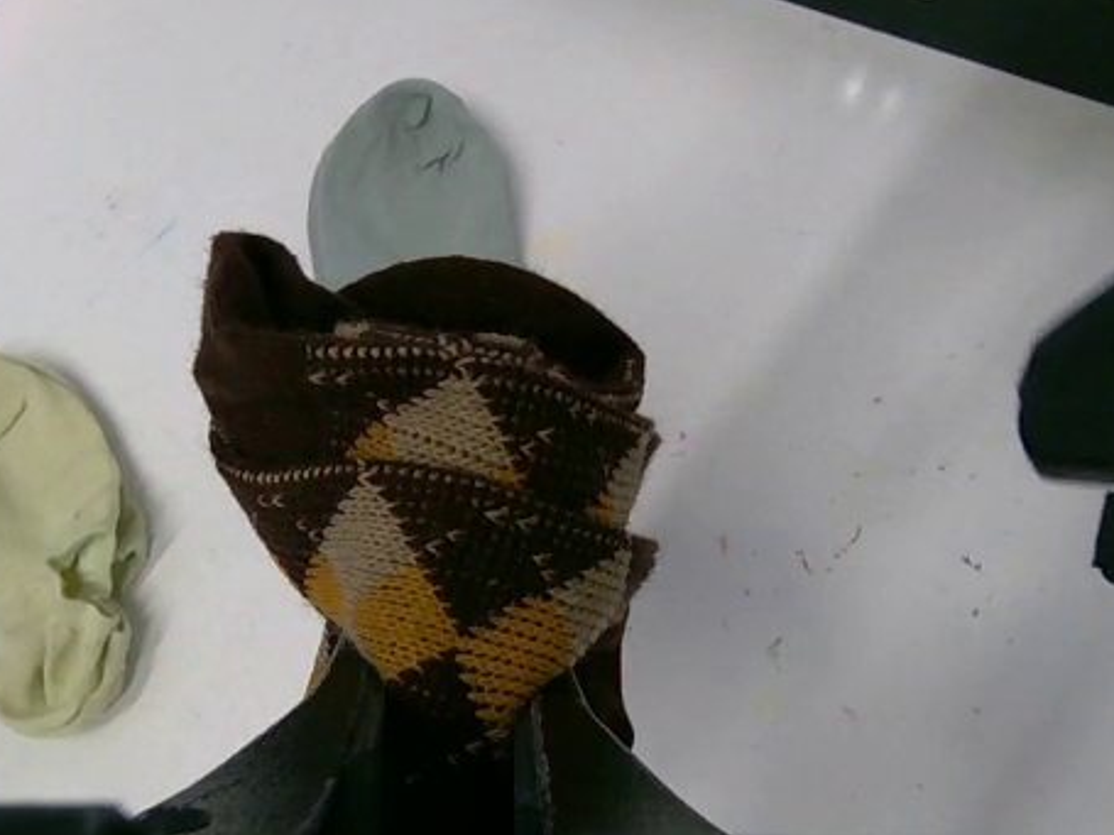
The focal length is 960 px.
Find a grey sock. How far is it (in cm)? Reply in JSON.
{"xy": [410, 172], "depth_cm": 37.9}
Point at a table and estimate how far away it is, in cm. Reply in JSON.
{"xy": [909, 258], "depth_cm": 33.9}
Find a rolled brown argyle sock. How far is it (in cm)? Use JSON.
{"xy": [441, 493], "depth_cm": 10.9}
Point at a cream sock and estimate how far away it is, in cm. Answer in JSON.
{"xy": [28, 542], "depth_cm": 36.5}
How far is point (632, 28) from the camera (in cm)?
38.9
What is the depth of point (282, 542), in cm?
12.2
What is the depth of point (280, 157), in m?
0.407
